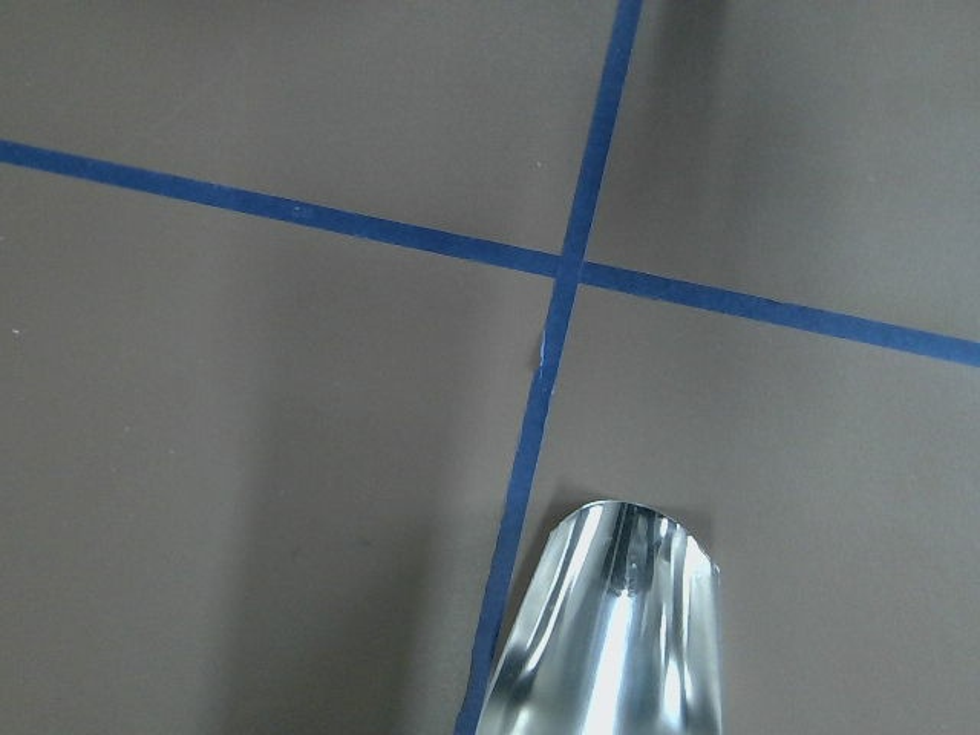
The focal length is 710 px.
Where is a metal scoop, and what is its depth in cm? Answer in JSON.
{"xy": [610, 651], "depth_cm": 29.6}
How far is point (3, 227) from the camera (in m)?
0.324
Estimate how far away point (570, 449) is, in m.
0.313
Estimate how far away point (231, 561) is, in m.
0.325
